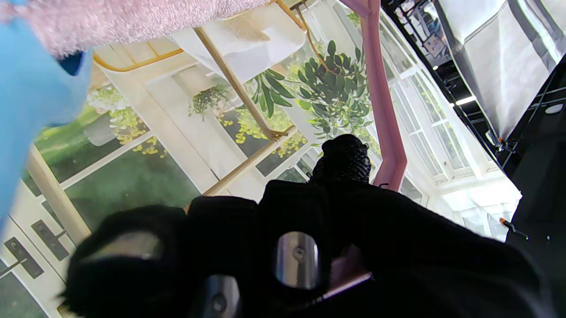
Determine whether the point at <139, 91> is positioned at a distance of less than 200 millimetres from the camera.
Nope
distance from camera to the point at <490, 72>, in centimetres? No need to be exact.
Approx. 129 centimetres
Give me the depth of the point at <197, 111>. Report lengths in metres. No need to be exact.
Approx. 0.54 metres
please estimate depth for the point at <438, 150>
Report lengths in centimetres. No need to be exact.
Approx. 84 centimetres
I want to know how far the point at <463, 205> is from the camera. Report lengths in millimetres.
Approx. 857 millimetres
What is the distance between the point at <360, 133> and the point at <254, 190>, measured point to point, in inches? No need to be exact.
Approx. 15 inches
